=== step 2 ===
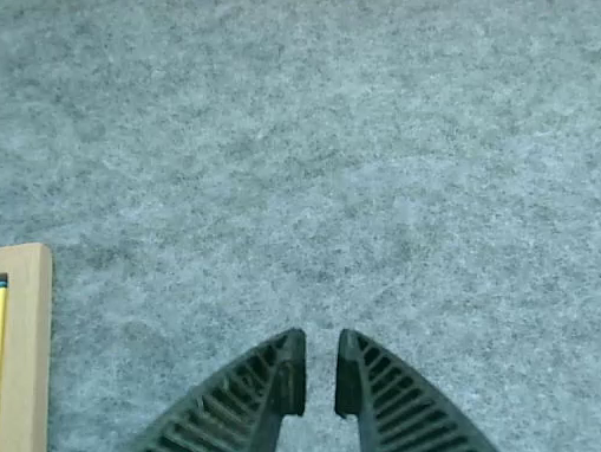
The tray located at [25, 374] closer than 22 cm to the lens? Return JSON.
{"value": true}
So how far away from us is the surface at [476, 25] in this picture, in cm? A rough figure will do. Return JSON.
{"value_cm": 23}
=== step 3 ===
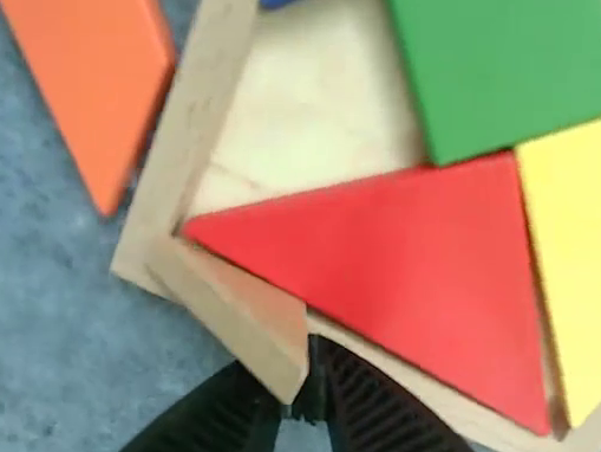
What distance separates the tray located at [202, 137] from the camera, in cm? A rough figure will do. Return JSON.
{"value_cm": 11}
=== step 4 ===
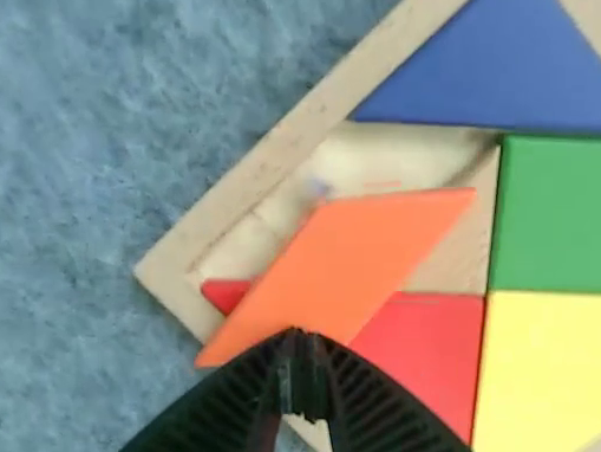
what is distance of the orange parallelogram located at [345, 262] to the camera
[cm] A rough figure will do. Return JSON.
{"value_cm": 12}
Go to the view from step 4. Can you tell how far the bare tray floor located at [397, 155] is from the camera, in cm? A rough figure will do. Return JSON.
{"value_cm": 12}
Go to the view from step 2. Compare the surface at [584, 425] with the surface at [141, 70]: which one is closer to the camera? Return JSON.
{"value": "surface at [584, 425]"}
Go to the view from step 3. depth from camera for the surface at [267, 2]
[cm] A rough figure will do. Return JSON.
{"value_cm": 10}
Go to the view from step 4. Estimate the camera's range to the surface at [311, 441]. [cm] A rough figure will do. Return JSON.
{"value_cm": 13}
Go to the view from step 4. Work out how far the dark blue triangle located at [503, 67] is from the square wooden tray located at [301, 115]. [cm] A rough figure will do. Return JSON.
{"value_cm": 4}
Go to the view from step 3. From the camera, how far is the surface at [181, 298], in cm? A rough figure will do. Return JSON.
{"value_cm": 11}
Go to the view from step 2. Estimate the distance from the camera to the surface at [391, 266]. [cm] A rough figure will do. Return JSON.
{"value_cm": 18}
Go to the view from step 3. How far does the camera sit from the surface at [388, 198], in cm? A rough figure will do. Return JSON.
{"value_cm": 11}
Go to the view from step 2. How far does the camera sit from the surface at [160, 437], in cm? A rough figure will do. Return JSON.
{"value_cm": 9}
